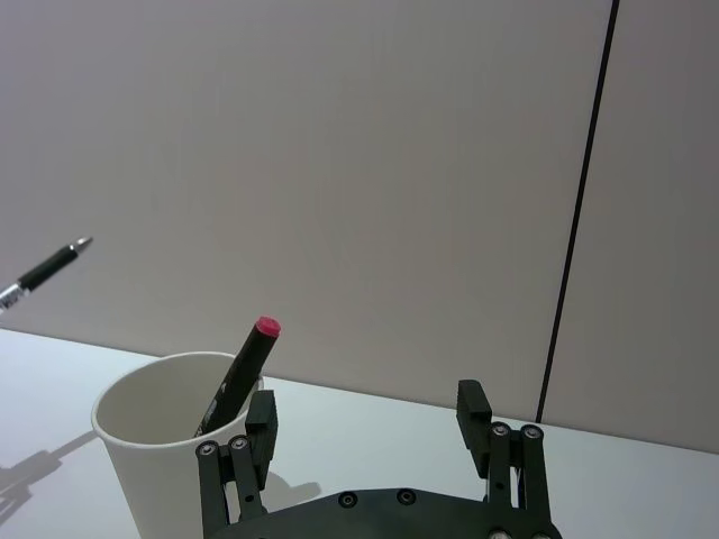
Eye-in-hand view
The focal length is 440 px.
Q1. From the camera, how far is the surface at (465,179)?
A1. The surface at (465,179) sits about 33.9 cm away.

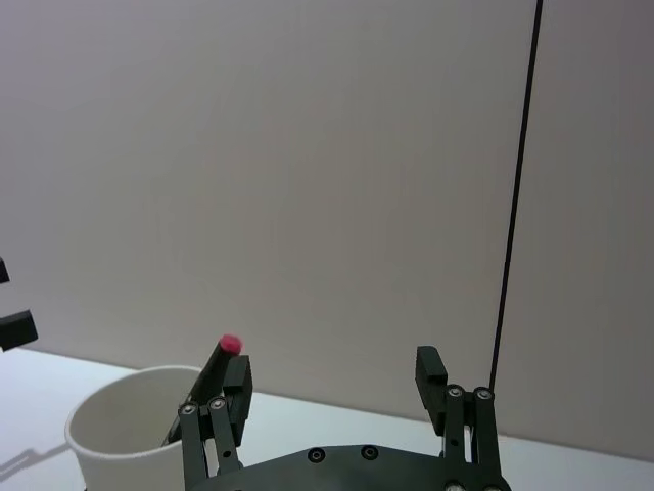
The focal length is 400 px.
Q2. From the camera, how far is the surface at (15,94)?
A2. The surface at (15,94) sits about 43.4 cm away.

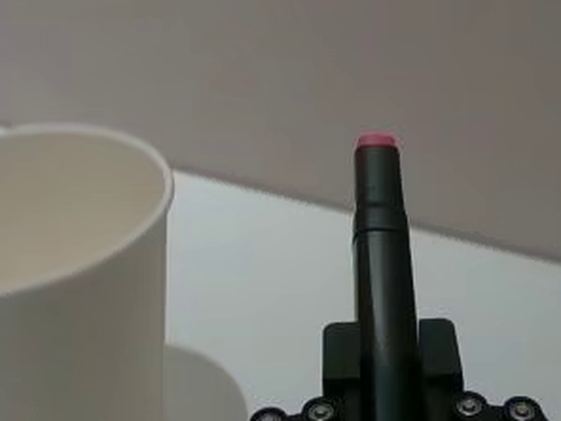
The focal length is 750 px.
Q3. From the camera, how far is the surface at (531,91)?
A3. The surface at (531,91) sits about 33.1 cm away.

